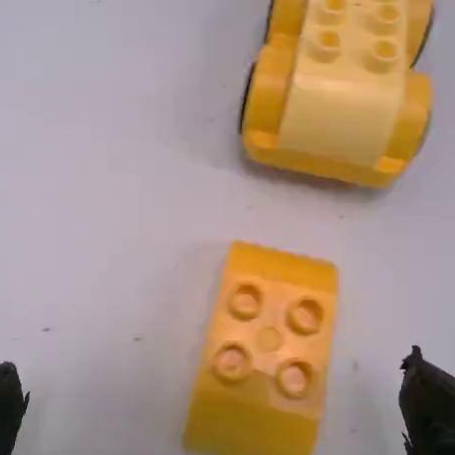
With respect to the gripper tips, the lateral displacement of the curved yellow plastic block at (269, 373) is 14 millimetres to the right.
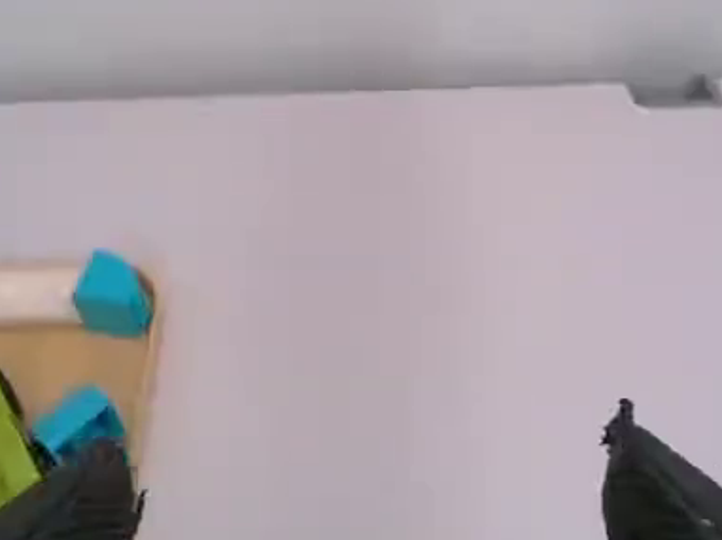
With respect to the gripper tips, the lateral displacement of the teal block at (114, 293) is 127 millimetres to the left.
